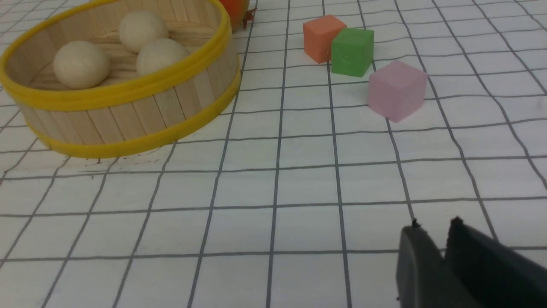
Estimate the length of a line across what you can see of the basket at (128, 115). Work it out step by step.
Physical span ≈ 20.0 cm
Edge pixels: (15, 102), (235, 46)
Span in pixels = √((235 - 15)² + (102 - 46)²) = 227 px
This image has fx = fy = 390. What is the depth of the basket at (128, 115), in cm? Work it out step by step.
Depth = focal length × physical span / span in pixels = 390 × 20.0 / 227 = 34.4 cm
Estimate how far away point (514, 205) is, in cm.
25.7
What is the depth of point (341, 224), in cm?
26.5
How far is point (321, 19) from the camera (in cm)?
41.6
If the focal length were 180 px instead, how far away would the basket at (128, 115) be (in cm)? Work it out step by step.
Depth = focal length × physical span / span in pixels = 180 × 20.0 / 227 = 15.9 cm
